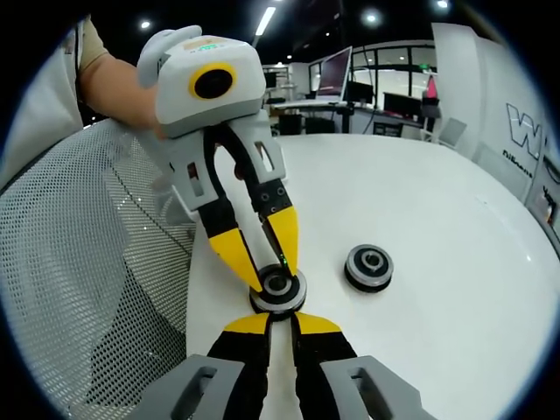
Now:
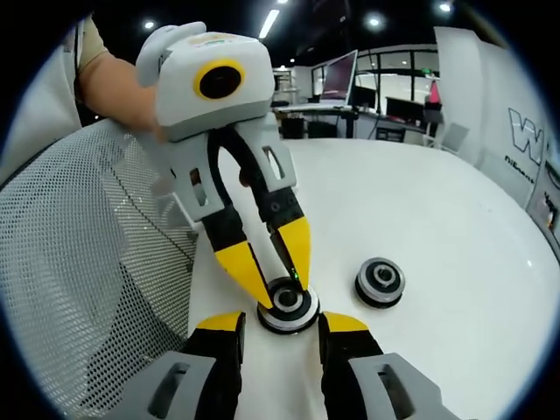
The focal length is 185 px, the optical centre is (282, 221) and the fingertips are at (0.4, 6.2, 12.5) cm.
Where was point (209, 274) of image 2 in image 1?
[206, 266]
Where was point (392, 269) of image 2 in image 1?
[380, 254]
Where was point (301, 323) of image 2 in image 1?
[290, 306]
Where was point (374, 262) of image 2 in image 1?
[363, 248]
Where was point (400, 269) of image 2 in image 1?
[388, 255]
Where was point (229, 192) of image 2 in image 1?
[223, 183]
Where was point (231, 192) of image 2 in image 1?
[225, 183]
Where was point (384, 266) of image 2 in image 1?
[372, 252]
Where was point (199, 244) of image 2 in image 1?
[196, 237]
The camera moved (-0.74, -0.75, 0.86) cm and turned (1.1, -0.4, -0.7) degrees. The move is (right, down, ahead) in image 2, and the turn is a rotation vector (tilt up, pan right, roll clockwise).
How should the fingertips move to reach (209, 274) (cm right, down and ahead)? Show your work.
Same point in image 1: (206, 266)
Lens distortion: too large to triangulate
Depth ~ 15.8 cm
Right of the camera ~ -6.8 cm
Down from the camera ~ 4.9 cm
From the fingertips = (right, down, depth) - fingertips = (-6.8, 4.9, 15.8) - (0.4, 6.2, 12.5) = (-7.2, -1.3, 3.3) cm
Would the fingertips close on that exact spot? no
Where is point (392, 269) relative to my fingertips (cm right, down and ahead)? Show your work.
Same point in image 1: (380, 254)
Lens distortion: too large to triangulate
Depth ~ 13.3 cm
Right of the camera ~ 9.3 cm
Down from the camera ~ 4.0 cm
From the fingertips = (right, down, depth) - fingertips = (9.3, 4.0, 13.3) - (0.4, 6.2, 12.5) = (8.9, -2.2, 0.8) cm
Would the fingertips close on that exact spot? no
